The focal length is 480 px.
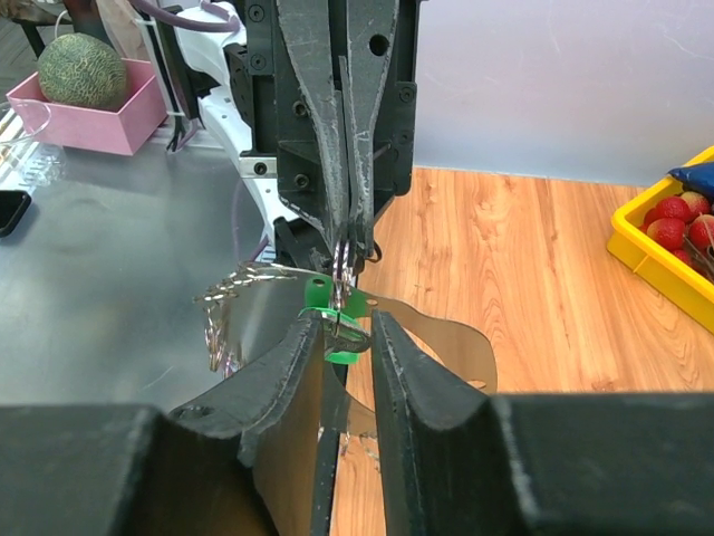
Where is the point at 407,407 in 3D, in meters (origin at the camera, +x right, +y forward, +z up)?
(0.008, 0.078, -0.023)

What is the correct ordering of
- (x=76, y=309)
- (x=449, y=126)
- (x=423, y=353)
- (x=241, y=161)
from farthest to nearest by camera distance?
(x=449, y=126) > (x=76, y=309) > (x=241, y=161) > (x=423, y=353)

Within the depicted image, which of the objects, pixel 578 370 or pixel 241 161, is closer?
pixel 241 161

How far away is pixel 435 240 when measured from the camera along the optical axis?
63.8 cm

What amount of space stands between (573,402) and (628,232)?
2.059 ft

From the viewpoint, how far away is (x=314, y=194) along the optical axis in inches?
8.03

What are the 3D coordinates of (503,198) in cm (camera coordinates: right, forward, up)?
(21.0, 68.5, 10.0)

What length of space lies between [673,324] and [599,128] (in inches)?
11.66

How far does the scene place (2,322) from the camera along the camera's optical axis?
0.543 metres

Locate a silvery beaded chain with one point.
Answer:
[218,315]

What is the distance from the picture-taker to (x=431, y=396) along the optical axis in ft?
0.268

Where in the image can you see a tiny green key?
(334,340)

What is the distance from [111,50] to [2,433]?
805 mm

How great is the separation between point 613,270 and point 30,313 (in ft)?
2.347

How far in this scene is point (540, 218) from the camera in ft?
2.185

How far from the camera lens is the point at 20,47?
7.541ft

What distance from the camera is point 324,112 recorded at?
160mm

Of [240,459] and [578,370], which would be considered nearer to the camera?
[240,459]

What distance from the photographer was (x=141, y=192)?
2.191ft
